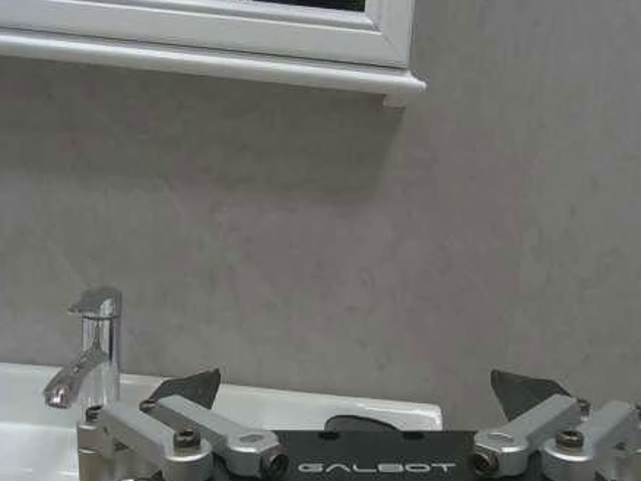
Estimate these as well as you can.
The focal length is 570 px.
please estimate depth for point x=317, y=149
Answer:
Depth: 69 centimetres.
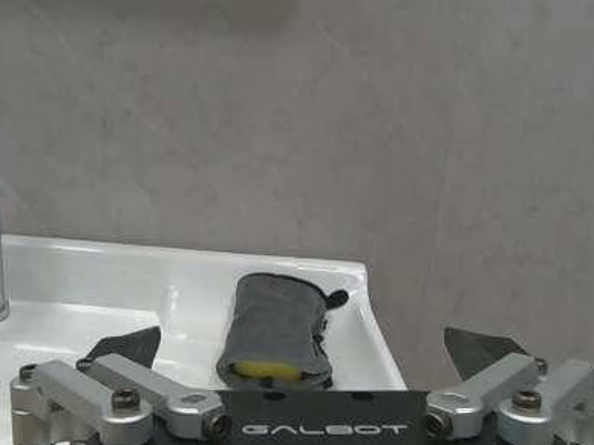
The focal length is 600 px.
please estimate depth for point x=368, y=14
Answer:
Depth: 63 centimetres.
